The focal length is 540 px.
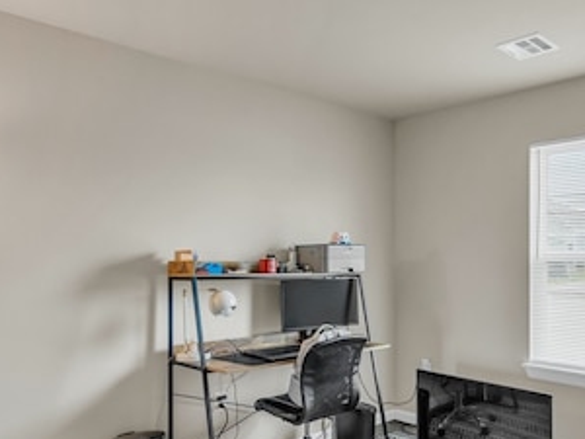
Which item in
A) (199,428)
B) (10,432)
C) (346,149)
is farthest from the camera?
(346,149)

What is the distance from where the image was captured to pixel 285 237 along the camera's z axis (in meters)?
3.74

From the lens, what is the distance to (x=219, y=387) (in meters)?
3.35

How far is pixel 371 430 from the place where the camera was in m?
3.29

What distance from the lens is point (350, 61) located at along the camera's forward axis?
3190mm

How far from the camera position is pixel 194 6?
267cm

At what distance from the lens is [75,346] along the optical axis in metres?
2.96

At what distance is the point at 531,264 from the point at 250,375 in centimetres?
197

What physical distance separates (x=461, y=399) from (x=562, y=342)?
784 millimetres

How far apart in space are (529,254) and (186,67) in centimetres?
237

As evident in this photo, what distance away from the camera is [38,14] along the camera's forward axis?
2.92 meters

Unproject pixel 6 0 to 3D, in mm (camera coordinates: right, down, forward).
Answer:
(-1183, -914, 2792)

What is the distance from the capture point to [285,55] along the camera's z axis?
318 cm

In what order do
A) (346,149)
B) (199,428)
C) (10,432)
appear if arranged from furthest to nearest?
1. (346,149)
2. (199,428)
3. (10,432)

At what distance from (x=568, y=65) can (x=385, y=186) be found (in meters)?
1.70

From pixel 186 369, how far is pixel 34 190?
47.7 inches

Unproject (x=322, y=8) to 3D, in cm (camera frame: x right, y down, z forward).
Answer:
(16, -91, 256)

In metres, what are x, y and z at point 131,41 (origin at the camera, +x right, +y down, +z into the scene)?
(-0.78, -0.88, 3.16)

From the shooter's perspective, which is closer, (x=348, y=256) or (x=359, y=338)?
(x=359, y=338)

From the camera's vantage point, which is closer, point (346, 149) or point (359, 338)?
point (359, 338)

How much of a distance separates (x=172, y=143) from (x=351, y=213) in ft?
4.56

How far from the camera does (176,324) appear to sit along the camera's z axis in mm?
3286

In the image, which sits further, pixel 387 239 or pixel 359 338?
pixel 387 239
